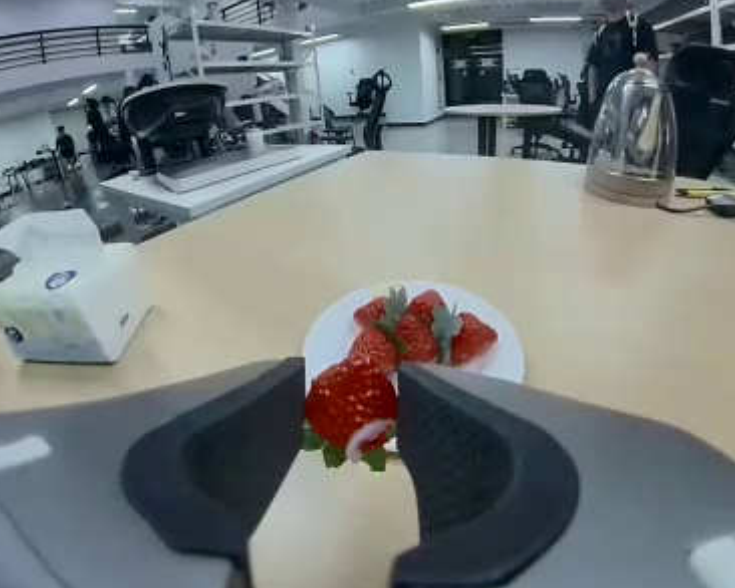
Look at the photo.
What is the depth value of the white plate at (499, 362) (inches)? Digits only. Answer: 7.7
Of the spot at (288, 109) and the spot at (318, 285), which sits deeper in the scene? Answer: spot at (288, 109)
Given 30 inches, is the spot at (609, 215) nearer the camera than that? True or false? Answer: true
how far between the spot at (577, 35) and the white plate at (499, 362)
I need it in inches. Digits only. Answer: 257.1
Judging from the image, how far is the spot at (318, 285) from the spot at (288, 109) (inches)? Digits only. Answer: 176.4
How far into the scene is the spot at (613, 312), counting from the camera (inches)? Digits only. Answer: 8.9
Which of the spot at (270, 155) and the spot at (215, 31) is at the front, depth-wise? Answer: spot at (270, 155)
